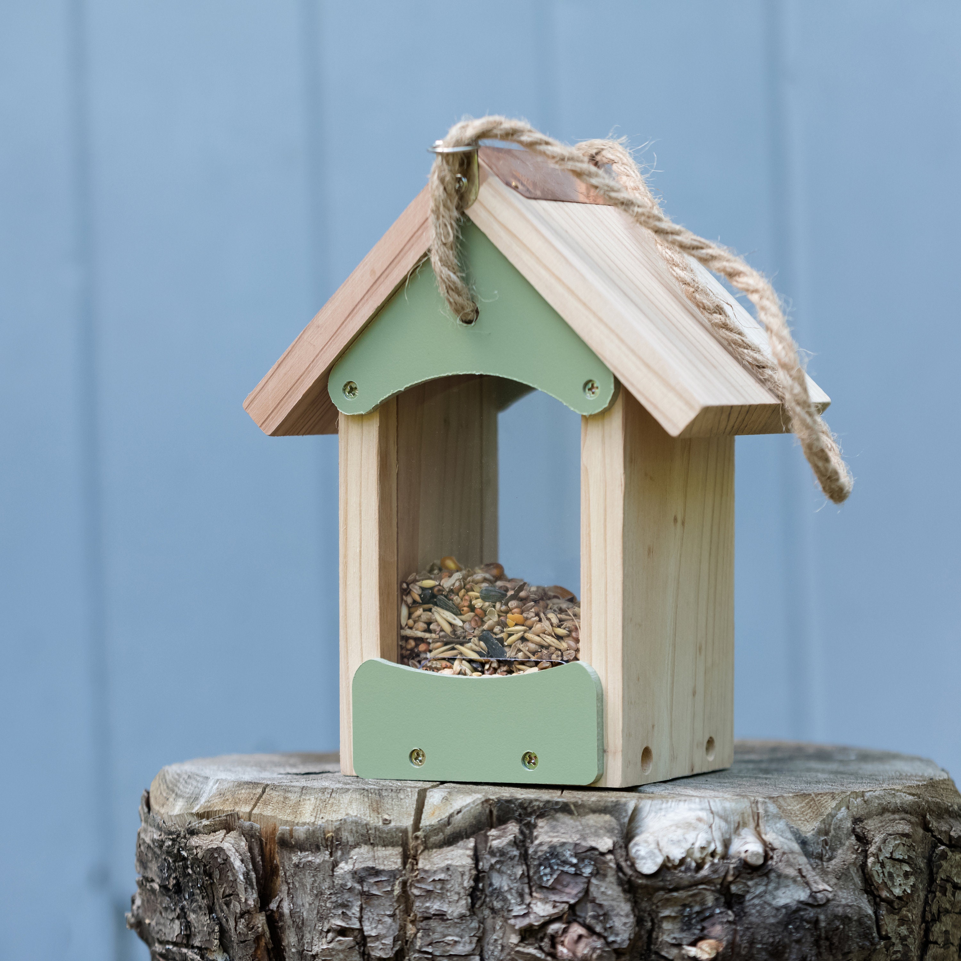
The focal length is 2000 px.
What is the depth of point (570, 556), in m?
0.630
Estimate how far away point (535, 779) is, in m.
0.617
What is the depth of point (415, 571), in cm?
66.5
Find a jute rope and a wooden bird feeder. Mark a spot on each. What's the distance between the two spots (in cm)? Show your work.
Jute rope: at (673, 255), depth ≈ 65.7 cm
Wooden bird feeder: at (446, 483), depth ≈ 66.7 cm
Offset across the image ≈ 10.6 cm
Depth offset = 66.7 - 65.7 = 1.0 cm
Straight-line distance = sqrt(offset across the image^2 + depth offset^2) = sqrt(10.6^2 + 1.0^2) = 10.6 cm
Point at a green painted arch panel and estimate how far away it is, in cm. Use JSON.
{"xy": [475, 346], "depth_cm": 62.4}
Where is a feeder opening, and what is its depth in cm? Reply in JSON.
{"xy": [486, 529], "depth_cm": 66.0}
